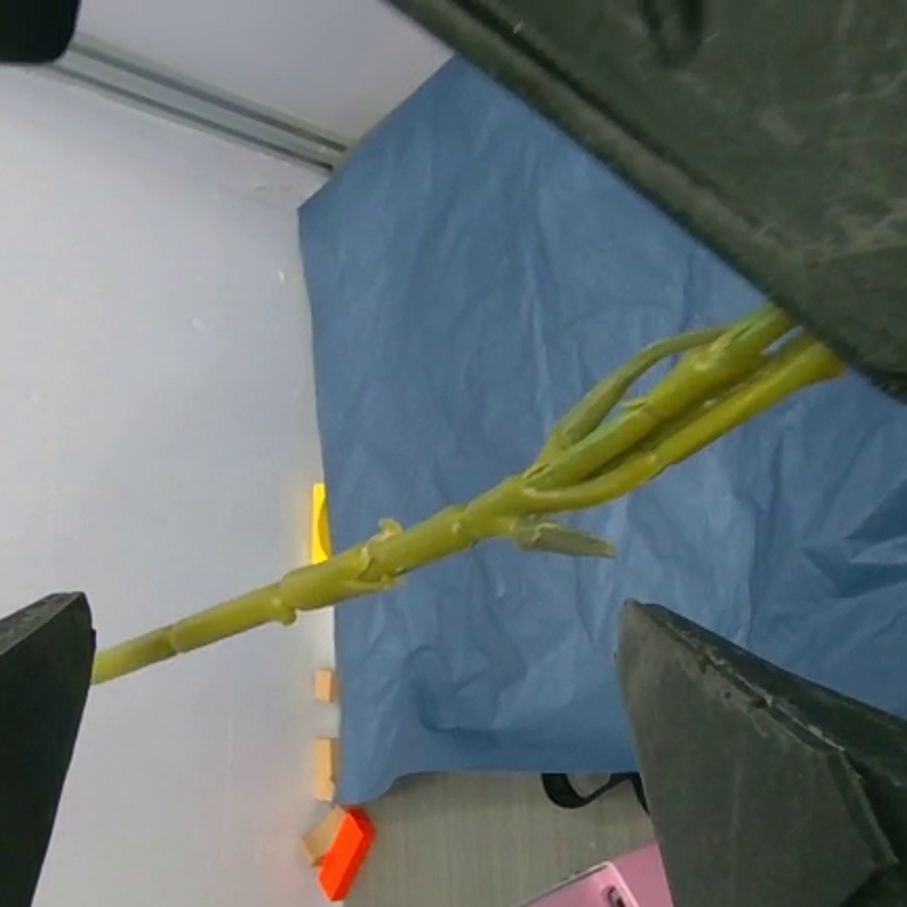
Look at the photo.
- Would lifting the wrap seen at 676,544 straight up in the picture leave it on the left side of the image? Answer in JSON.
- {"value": "no"}
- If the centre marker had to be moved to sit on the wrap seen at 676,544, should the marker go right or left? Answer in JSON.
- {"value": "right"}
